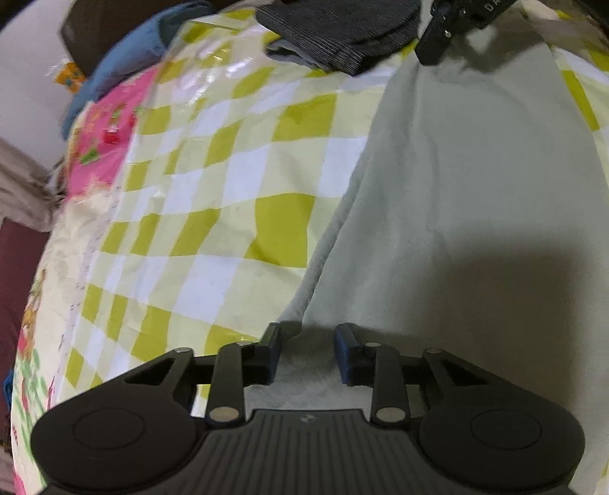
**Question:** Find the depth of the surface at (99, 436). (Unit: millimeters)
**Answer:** 41 millimeters.

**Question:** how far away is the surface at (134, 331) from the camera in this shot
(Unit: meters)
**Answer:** 0.249 meters.

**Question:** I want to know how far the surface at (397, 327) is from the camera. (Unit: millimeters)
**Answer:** 139 millimeters.

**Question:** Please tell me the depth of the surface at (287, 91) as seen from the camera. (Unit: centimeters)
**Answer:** 26.9 centimeters.

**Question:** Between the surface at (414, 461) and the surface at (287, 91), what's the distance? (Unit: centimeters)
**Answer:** 32.3 centimeters.

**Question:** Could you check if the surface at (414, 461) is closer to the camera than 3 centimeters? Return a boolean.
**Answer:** False

